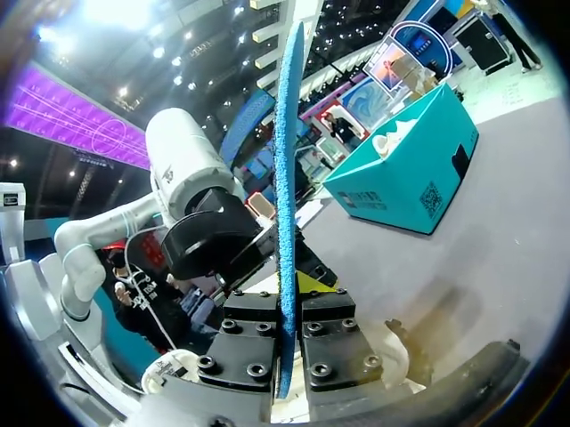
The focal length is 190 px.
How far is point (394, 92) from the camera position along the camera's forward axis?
18.254 ft

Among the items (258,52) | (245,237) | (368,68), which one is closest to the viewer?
(245,237)

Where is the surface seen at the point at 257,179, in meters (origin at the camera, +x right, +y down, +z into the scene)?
(-1.330, -1.082, 7.889)

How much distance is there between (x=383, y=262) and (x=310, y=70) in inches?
364.36

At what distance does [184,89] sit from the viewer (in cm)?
468.7

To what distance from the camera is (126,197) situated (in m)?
5.164

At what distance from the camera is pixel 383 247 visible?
31.7 cm

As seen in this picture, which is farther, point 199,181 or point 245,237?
point 199,181

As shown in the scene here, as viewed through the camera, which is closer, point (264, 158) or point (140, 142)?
point (140, 142)

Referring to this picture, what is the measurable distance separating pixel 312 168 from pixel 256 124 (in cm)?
299.7

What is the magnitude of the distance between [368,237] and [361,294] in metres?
0.158

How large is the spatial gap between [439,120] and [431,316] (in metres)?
0.297

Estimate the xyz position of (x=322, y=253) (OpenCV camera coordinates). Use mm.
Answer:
(96, 138, 523)

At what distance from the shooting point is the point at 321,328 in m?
0.062

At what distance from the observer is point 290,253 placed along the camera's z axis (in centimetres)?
7.9

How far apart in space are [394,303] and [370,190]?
0.196m

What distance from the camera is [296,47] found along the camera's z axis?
0.070 meters

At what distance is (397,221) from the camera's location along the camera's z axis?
303 millimetres

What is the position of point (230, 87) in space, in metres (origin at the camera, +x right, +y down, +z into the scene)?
(-2.272, -4.516, 6.020)

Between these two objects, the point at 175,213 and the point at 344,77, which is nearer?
the point at 175,213

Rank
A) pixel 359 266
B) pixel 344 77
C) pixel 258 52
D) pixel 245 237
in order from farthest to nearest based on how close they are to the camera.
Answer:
pixel 344 77, pixel 258 52, pixel 359 266, pixel 245 237

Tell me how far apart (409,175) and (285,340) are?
244 millimetres

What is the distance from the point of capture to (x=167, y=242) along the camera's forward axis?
123 mm
